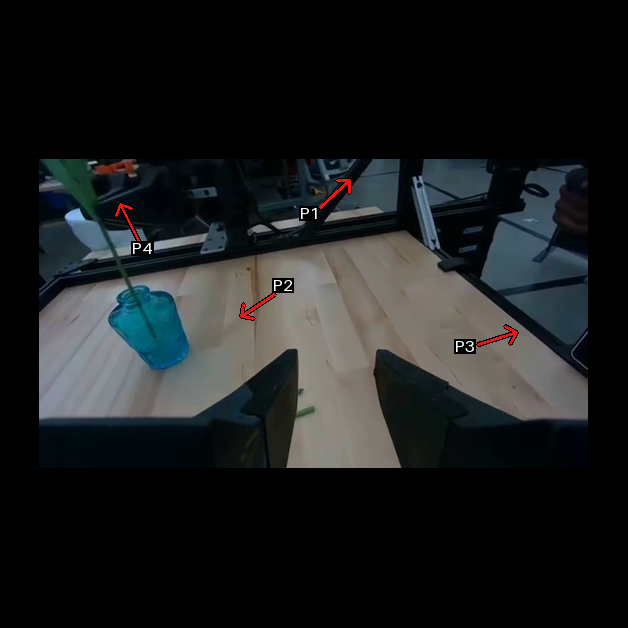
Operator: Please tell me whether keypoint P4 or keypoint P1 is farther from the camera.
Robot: keypoint P1
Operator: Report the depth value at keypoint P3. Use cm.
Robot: 33.1
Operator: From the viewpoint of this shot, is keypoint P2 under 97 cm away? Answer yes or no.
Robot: yes
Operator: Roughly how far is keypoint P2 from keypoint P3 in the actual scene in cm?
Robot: 36.4
